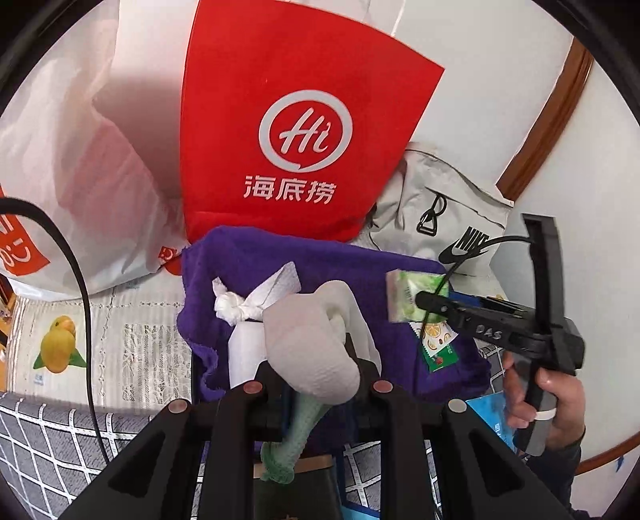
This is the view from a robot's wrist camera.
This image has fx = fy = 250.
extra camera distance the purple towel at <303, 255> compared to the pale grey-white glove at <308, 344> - 8 inches.
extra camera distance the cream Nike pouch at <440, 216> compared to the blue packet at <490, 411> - 5 inches.
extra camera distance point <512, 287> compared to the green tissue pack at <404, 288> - 12 inches.
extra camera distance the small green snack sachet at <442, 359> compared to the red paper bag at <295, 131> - 3 inches.
